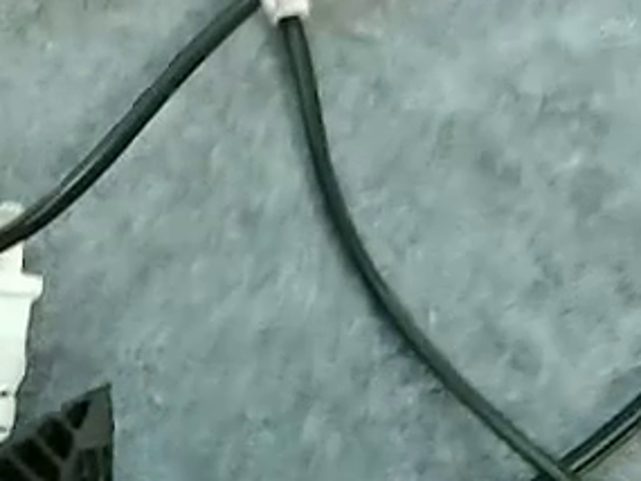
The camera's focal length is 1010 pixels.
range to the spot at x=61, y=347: 21.2 centimeters
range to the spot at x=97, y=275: 21.7 centimeters
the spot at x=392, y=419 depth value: 20.7 centimeters
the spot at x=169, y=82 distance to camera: 22.4 centimeters
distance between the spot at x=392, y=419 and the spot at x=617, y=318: 4.9 centimeters
